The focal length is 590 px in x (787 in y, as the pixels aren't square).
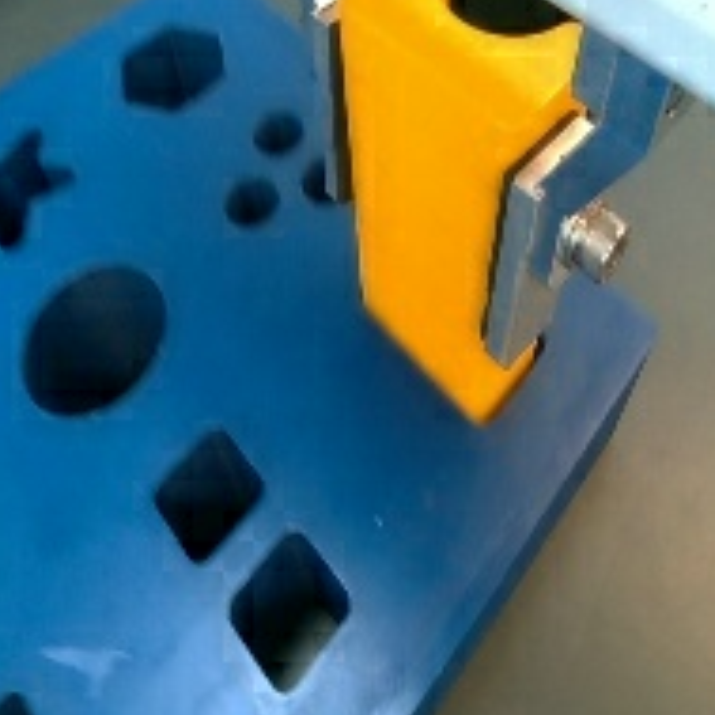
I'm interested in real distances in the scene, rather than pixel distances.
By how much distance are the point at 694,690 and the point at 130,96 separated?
25.9 centimetres

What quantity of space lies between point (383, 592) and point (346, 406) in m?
0.041

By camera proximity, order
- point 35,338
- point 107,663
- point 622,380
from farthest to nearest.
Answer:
1. point 35,338
2. point 622,380
3. point 107,663

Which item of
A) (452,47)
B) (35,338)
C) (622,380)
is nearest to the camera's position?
(452,47)

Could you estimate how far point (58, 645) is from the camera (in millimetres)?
144

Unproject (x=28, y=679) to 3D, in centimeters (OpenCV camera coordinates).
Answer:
(-7.6, 5.6, 14.1)

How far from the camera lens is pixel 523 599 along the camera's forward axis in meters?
0.189

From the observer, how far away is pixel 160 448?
0.165 m

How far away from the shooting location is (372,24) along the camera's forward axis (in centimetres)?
12.0

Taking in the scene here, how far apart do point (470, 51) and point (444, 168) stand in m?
0.018

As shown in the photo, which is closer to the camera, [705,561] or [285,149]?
[705,561]

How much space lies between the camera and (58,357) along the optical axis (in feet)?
0.652

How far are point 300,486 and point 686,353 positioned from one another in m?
0.161

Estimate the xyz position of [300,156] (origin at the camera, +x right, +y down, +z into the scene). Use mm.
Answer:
(-20, -53, 211)

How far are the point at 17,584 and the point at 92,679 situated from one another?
29 mm

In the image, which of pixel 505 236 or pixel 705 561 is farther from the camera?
pixel 705 561

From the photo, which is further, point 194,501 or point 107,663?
point 194,501

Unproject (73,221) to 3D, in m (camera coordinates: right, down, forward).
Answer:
(-0.095, -0.034, 0.204)

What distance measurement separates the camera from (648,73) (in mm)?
84

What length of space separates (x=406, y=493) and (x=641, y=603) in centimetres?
9.1

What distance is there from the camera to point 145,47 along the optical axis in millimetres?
247

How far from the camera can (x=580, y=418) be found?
0.160 m

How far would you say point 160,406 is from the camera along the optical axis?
170mm
